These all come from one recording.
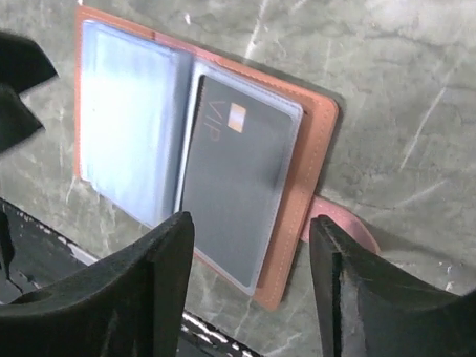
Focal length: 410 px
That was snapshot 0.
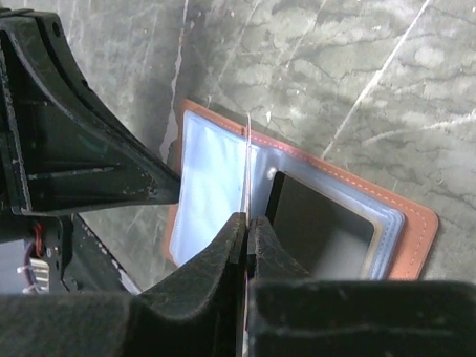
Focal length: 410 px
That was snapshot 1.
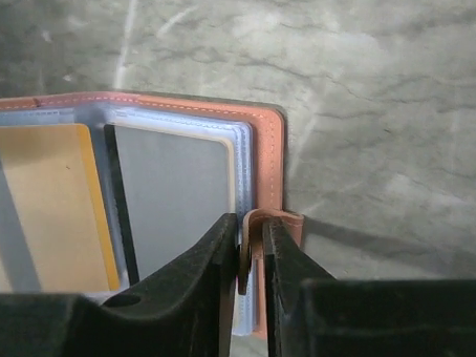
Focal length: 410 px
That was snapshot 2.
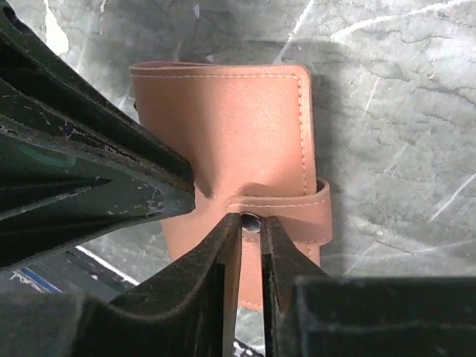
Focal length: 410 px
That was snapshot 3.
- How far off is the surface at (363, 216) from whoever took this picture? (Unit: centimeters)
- 15.3 cm.
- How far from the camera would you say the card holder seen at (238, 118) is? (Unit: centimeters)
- 14.3 cm.
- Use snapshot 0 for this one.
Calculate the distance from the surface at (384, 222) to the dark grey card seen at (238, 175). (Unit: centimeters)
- 6.5 cm.
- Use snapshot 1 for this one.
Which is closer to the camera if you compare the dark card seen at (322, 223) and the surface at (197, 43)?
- The dark card seen at (322, 223).
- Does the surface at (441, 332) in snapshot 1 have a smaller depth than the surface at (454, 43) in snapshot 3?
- Yep.
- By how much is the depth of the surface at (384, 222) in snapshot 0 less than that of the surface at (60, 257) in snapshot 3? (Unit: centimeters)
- 14.0 cm.
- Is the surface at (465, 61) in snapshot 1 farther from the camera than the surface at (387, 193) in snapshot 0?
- Nope.
